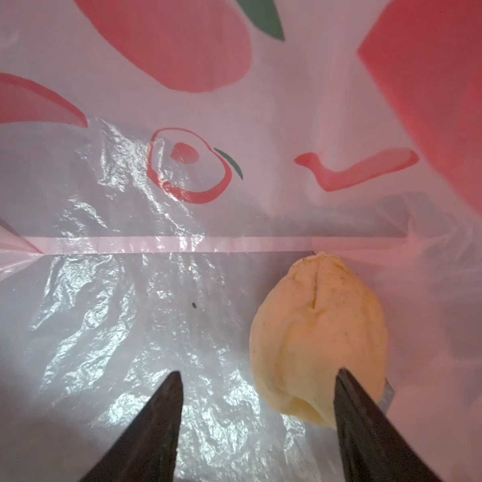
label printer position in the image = no label printer in this image
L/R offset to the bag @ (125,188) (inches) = 3 to the left
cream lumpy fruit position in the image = (317,329)
